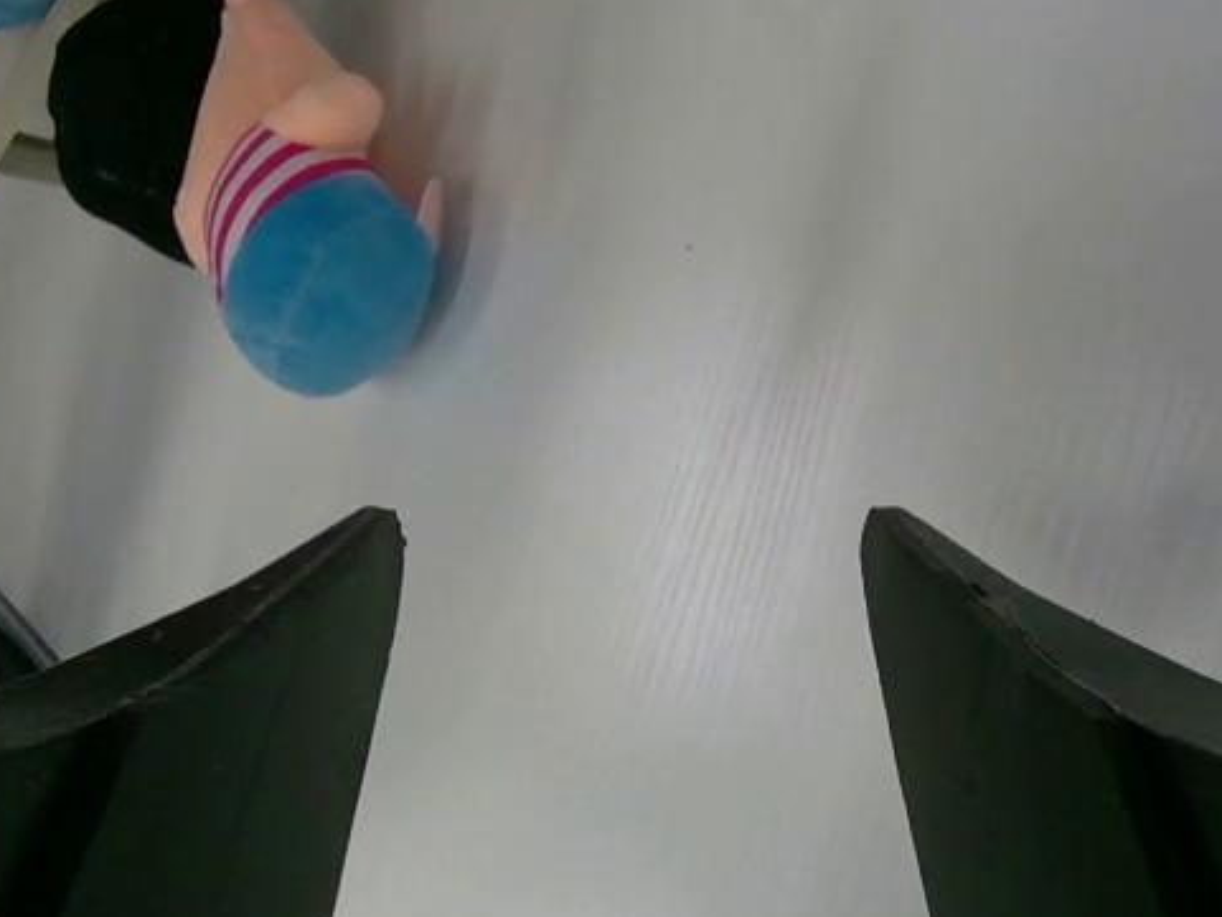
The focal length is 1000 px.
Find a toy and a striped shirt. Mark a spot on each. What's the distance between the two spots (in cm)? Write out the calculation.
Toy: pixel (217, 130), depth ≈ 33.9 cm
Striped shirt: pixel (268, 168), depth ≈ 32.6 cm
Gap in the image plane ≈ 2.8 cm
Depth gap = 33.9 - 32.6 = 1.3 cm
Total distance = √(gap in the image plane² + depth gap²) = √(2.8² + 1.3²) = 3.1 cm
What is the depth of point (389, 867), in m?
0.373
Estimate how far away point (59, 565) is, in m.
0.552
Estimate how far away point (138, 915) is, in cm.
7.2
